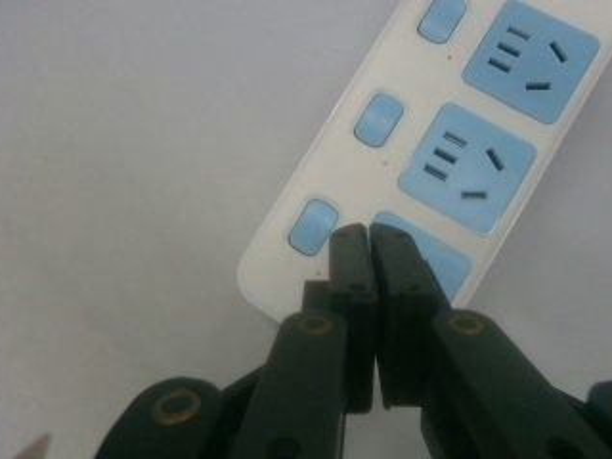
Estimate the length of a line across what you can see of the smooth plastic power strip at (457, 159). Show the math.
Physical size ~ 6.9 cm
Endpoints: (345, 93), (526, 200)
Apparent size = sqrt((526 - 345)**2 + (200 - 93)**2) = 210 px
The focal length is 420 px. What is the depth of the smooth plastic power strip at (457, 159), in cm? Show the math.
Distance = focal length * physical size / apparent size = 420 * 6.9 / 210 = 13.8 cm
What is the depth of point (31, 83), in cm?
18.7
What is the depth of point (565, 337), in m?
0.153
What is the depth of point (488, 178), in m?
0.134
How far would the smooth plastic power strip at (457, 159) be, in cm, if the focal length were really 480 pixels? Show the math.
Distance = focal length * physical size / apparent size = 480 * 6.9 / 210 = 15.8 cm
